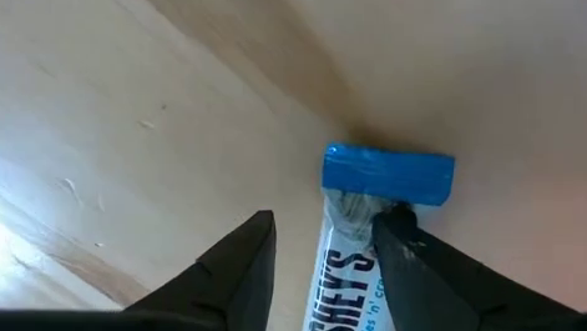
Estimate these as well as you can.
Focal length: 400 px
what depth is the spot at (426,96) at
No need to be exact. 9 centimeters
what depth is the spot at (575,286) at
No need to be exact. 11 centimeters
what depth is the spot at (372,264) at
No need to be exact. 11 centimeters
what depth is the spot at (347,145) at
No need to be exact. 10 centimeters
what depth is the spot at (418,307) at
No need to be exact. 8 centimeters
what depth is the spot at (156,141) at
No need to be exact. 11 centimeters
